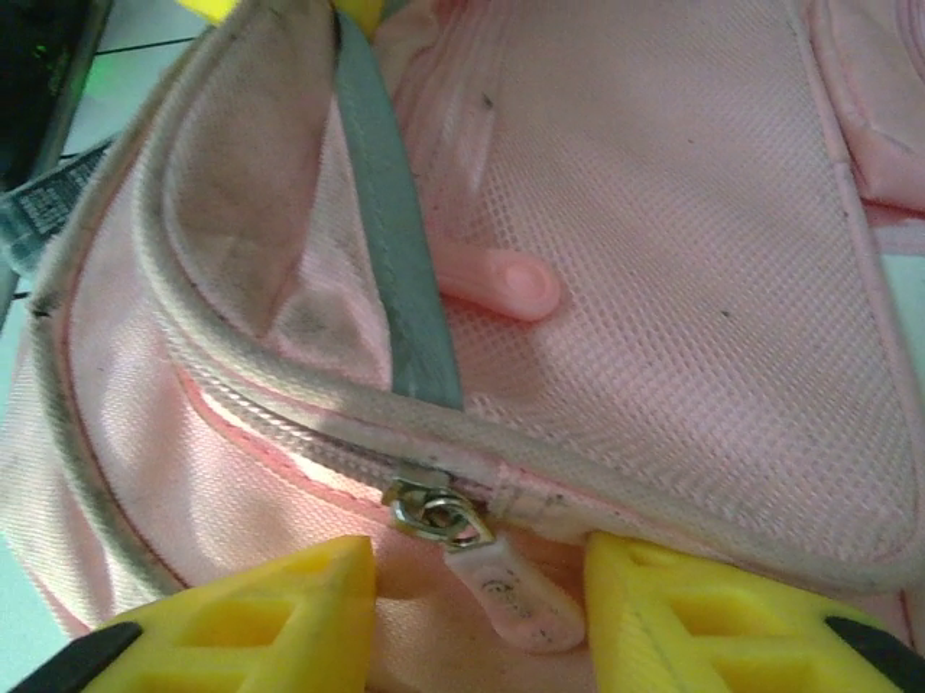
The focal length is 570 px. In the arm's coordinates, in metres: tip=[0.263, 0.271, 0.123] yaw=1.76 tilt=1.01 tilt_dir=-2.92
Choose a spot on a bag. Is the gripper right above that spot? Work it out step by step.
Bag: at (714, 227)
Spot straight below the gripper: (474, 563)
Offset right in the image: about 0.057 m
Offset up in the image: about 0.074 m
Image right, in the arm's axes = (cos(yaw), sin(yaw)) = (cos(1.76), sin(1.76)) = (-0.188, 0.982)
Image up, in the arm's axes = (-sin(yaw), cos(yaw)) = (-0.982, -0.188)
Move = offset right * image right + offset up * image up = 0.057 * (-0.188, 0.982) + 0.074 * (-0.982, -0.188) = (-0.083, 0.042) m
New position = tip + move = (0.263, 0.271) + (-0.083, 0.042) = (0.180, 0.313) m
Length of the move = sqrt((-0.083)^2 + 0.042^2) = 0.093 m
Lined up (within 0.02 m)? 0.093 >= 0.02, so no
